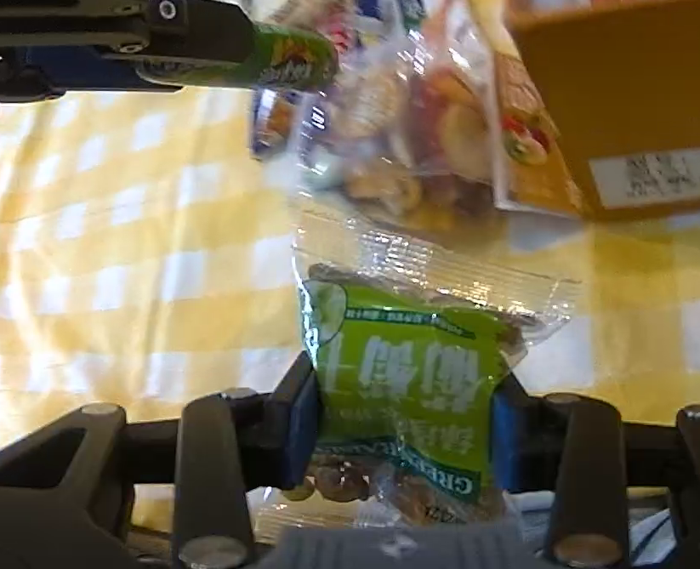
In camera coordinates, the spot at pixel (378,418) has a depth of 0.117 metres.
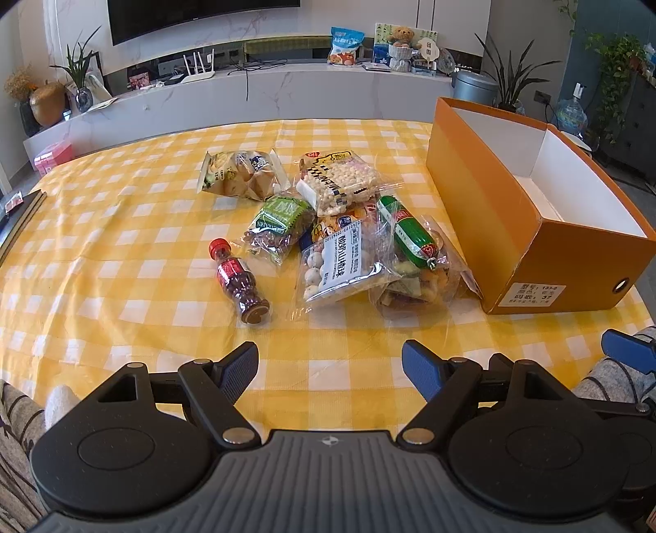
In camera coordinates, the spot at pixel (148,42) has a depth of 1.250 metres.
